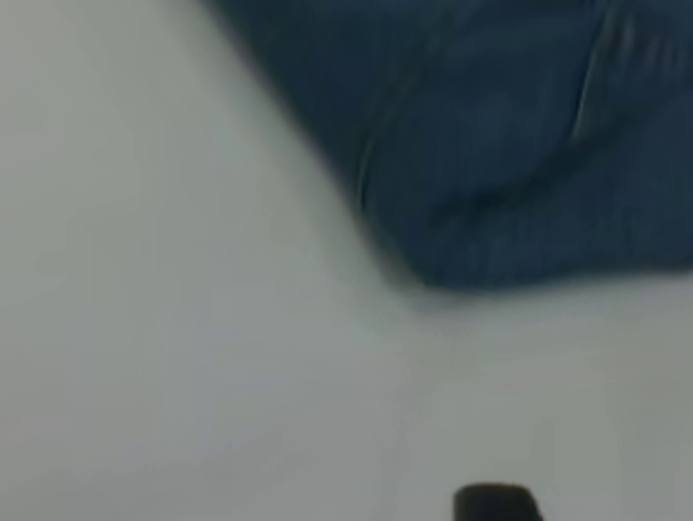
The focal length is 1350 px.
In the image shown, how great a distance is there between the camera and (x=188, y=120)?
56.1 cm

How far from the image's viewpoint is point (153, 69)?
0.573 metres

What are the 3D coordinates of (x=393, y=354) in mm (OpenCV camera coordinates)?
(18, 36, 513)

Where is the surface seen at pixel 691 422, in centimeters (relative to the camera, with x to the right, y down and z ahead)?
(12.9, 6.1, 50.5)

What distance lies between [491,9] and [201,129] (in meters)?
0.137

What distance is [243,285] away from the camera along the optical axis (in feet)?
1.717

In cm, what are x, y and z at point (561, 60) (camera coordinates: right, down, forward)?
(9.1, -8.5, 57.5)

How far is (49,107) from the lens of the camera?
55.8 centimetres

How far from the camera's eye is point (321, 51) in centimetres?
57.4

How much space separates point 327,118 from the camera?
0.562 m

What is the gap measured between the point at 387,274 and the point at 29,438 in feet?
0.489

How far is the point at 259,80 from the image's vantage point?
576 mm

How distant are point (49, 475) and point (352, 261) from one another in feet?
0.465

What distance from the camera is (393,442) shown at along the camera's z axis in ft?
1.621

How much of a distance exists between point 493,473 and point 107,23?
0.255 metres

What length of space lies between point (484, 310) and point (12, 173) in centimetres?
19.5

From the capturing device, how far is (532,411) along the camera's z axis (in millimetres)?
504

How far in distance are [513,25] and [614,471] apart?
20.3cm
